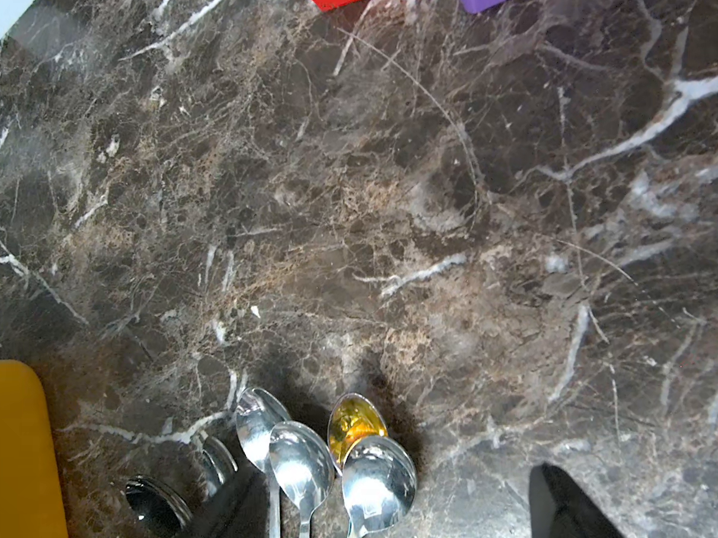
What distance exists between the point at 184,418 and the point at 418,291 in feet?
0.591

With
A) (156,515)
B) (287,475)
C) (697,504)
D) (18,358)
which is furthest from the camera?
(18,358)

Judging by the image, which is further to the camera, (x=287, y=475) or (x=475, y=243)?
(x=287, y=475)

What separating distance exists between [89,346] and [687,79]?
1.306ft

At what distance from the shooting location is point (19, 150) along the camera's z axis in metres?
0.377

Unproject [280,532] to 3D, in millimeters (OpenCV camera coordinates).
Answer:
(-43, 138, 236)

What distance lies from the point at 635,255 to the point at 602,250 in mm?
12

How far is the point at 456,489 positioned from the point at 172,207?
240 millimetres

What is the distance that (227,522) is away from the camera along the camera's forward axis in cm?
7.8

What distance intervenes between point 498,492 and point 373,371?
0.078m

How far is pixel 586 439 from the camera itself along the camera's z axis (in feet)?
0.533

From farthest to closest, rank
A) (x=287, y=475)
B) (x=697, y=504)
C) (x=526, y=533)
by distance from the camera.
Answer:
(x=287, y=475) → (x=526, y=533) → (x=697, y=504)

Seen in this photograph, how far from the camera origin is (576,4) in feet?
0.542

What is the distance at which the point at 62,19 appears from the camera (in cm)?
35.0

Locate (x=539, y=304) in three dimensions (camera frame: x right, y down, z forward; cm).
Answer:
(8.1, 1.5, 17.2)

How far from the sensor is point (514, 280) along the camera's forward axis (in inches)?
6.97

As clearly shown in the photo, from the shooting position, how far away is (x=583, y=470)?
0.163 meters

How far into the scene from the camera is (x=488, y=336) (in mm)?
182

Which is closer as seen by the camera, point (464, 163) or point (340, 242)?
point (464, 163)

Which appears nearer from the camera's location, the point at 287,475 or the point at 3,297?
the point at 287,475

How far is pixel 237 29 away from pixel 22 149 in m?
0.250

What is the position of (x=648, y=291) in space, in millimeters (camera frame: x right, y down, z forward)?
(117, 8, 152)

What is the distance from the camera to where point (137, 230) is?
0.987 ft
